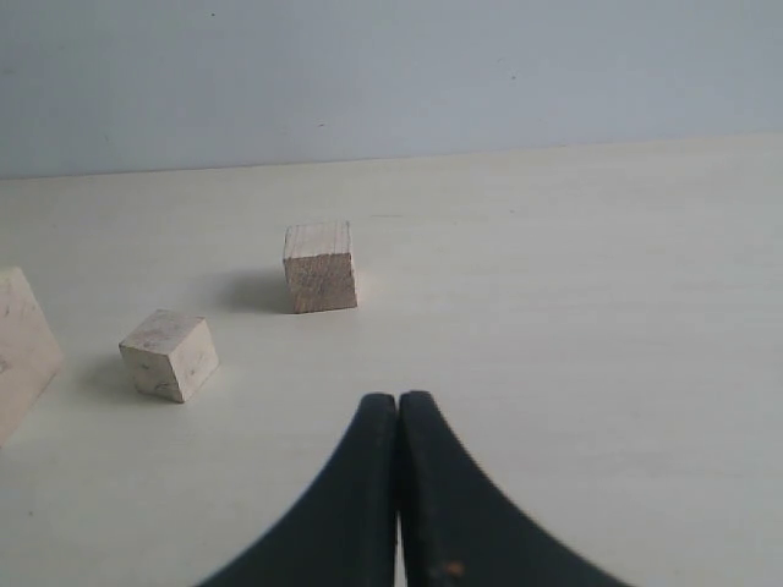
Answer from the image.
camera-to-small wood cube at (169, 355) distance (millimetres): 364
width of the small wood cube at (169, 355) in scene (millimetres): 60
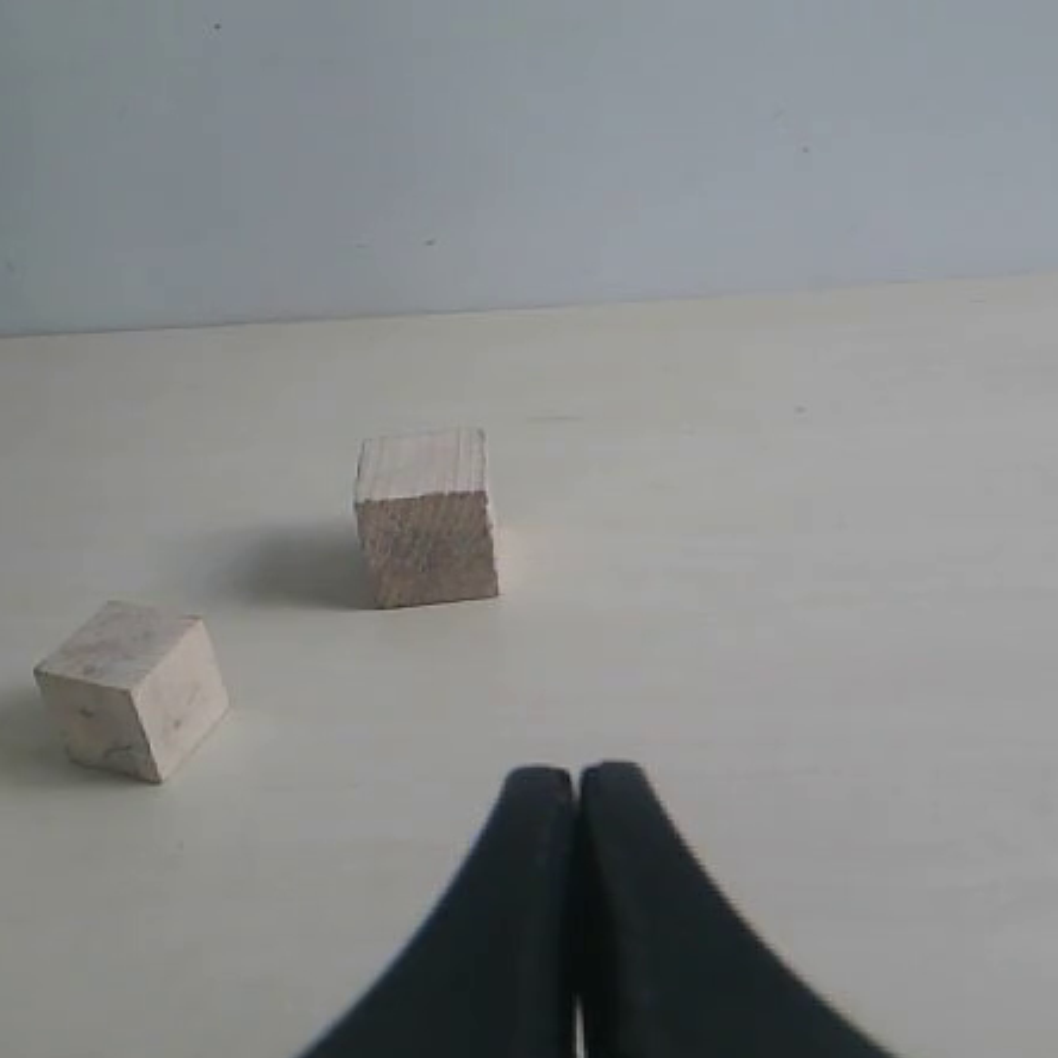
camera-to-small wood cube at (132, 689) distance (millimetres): 363
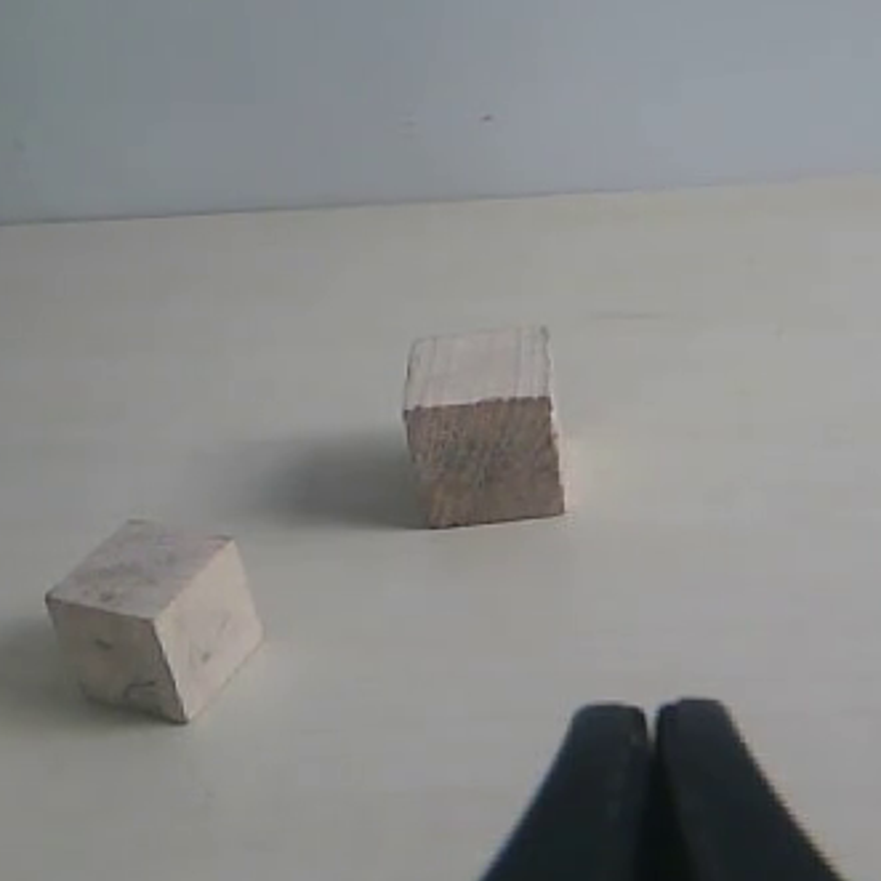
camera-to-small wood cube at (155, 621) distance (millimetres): 363
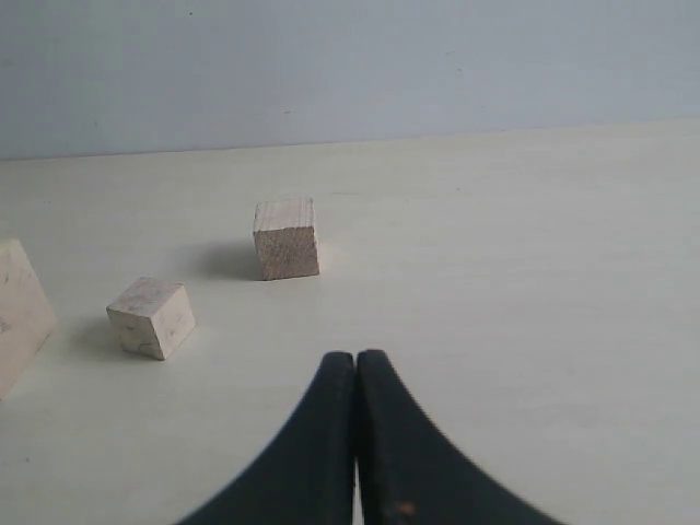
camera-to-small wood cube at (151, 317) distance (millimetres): 364
